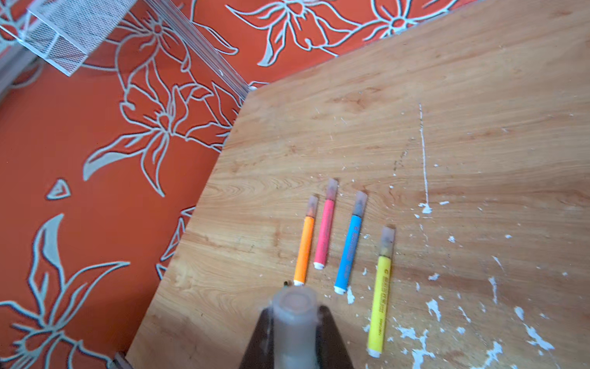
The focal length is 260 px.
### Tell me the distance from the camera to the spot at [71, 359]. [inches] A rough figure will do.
21

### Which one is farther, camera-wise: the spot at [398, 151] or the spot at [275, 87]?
spot at [275, 87]

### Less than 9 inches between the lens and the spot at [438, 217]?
no

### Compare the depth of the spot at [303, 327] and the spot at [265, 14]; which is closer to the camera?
spot at [303, 327]

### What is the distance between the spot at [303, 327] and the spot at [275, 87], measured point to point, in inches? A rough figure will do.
29

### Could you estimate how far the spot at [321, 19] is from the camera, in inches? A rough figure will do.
23

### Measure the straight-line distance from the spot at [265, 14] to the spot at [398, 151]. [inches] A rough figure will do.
18

